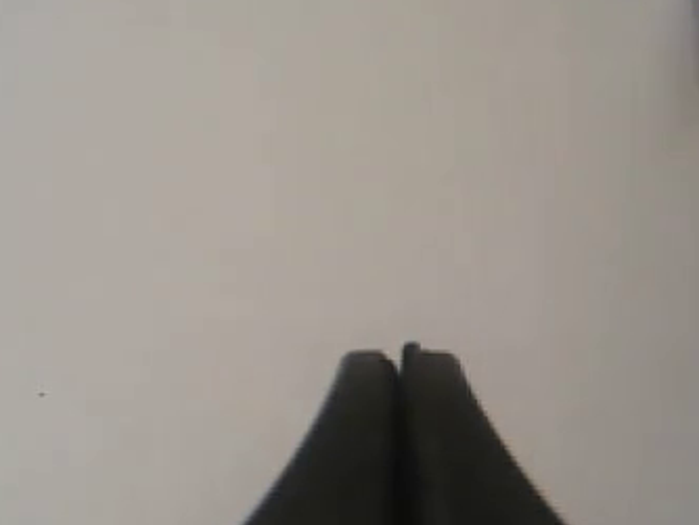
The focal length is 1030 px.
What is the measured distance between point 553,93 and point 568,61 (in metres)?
0.013

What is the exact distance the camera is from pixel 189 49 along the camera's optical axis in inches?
12.87

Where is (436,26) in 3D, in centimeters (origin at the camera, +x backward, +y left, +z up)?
(-33.6, -2.9, 7.8)

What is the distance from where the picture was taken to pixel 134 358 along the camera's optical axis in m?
0.299

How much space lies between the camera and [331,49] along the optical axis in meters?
0.331

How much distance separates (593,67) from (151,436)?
0.180m

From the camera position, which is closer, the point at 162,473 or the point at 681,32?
the point at 162,473

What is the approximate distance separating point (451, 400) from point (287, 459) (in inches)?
7.77

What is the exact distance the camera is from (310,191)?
1.040ft

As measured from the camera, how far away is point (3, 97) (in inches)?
12.50

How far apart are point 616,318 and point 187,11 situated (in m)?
0.167

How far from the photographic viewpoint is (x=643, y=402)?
0.307m

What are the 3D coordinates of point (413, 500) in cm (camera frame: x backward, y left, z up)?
(-9.2, -0.6, -2.0)

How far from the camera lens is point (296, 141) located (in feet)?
1.053

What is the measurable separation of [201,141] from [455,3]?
0.097m

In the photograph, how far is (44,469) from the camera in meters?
0.290

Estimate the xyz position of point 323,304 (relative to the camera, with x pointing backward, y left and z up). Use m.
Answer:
(-0.307, 0.008, -0.012)

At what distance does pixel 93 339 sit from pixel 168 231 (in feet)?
0.123

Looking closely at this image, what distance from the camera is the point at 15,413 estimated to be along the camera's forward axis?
0.961 feet
